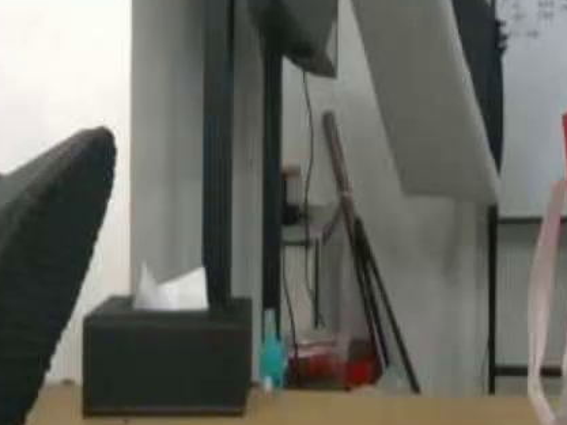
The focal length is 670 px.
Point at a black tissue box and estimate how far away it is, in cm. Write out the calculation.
Pixel: (152, 363)
Edges: (83, 356), (250, 356)
Apparent size = 250 - 83 = 167 px
Physical size ≈ 20.5 cm
Distance = focal length × physical size / apparent size = 670 × 20.5 / 167 = 82.2 cm
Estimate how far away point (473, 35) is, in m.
1.872
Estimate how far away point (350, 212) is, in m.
2.917
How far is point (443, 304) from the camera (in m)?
3.272
